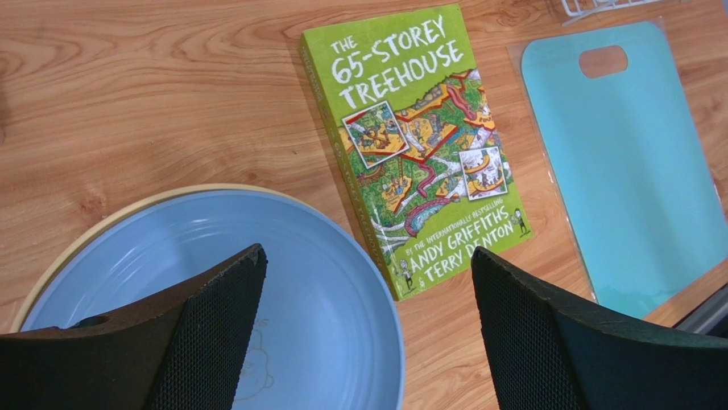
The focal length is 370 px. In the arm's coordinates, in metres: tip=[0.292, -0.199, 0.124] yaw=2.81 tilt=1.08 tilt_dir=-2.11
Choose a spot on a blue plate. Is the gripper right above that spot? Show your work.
Blue plate: pixel (325, 357)
Spot straight below the gripper: (314, 260)
Error right in the image: about 0.011 m
Error up in the image: about -0.063 m
Image right, in the arm's axes = (cos(yaw), sin(yaw)) = (cos(2.81), sin(2.81)) = (-0.946, 0.326)
Image up, in the arm's axes = (-sin(yaw), cos(yaw)) = (-0.326, -0.946)
Move = error right * image right + error up * image up = 0.011 * (-0.946, 0.326) + (-0.063) * (-0.326, -0.946) = (0.010, 0.063) m
Target = tip + move = (0.292, -0.199) + (0.010, 0.063) = (0.302, -0.136) m
Distance to move = sqrt(0.010^2 + 0.063^2) = 0.064 m
Lined up (within 0.02 m)? 0.064 >= 0.02, so no
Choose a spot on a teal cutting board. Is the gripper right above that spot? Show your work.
Teal cutting board: pixel (612, 118)
Spot straight below the gripper: (314, 260)
Error right in the image: about 0.325 m
Error up in the image: about 0.158 m
Image right, in the arm's axes = (cos(yaw), sin(yaw)) = (cos(2.81), sin(2.81)) = (-0.946, 0.326)
Image up, in the arm's axes = (-sin(yaw), cos(yaw)) = (-0.326, -0.946)
Move = error right * image right + error up * image up = 0.325 * (-0.946, 0.326) + 0.158 * (-0.326, -0.946) = (-0.359, -0.044) m
Target = tip + move = (0.292, -0.199) + (-0.359, -0.044) = (-0.067, -0.243) m
Distance to move = sqrt((-0.359)^2 + (-0.044)^2) = 0.362 m
Lined up (within 0.02 m)? 0.362 >= 0.02, so no
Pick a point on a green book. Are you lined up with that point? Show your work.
Green book: pixel (390, 67)
Spot straight below the gripper: (314, 260)
Error right in the image: about 0.049 m
Error up in the image: about 0.141 m
Image right, in the arm's axes = (cos(yaw), sin(yaw)) = (cos(2.81), sin(2.81)) = (-0.946, 0.326)
Image up, in the arm's axes = (-sin(yaw), cos(yaw)) = (-0.326, -0.946)
Move = error right * image right + error up * image up = 0.049 * (-0.946, 0.326) + 0.141 * (-0.326, -0.946) = (-0.092, -0.117) m
Target = tip + move = (0.292, -0.199) + (-0.092, -0.117) = (0.200, -0.316) m
Distance to move = sqrt((-0.092)^2 + (-0.117)^2) = 0.149 m
Lined up (within 0.02 m)? 0.149 >= 0.02, so no
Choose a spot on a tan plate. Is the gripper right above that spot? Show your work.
Tan plate: pixel (140, 205)
Spot straight below the gripper: (314, 260)
Error right in the image: about -0.099 m
Error up in the image: about 0.027 m
Image right, in the arm's axes = (cos(yaw), sin(yaw)) = (cos(2.81), sin(2.81)) = (-0.946, 0.326)
Image up, in the arm's axes = (-sin(yaw), cos(yaw)) = (-0.326, -0.946)
Move = error right * image right + error up * image up = -0.099 * (-0.946, 0.326) + 0.027 * (-0.326, -0.946) = (0.085, -0.058) m
Target = tip + move = (0.292, -0.199) + (0.085, -0.058) = (0.377, -0.257) m
Distance to move = sqrt(0.085^2 + (-0.058)^2) = 0.103 m
Lined up (within 0.02 m)? 0.103 >= 0.02, so no
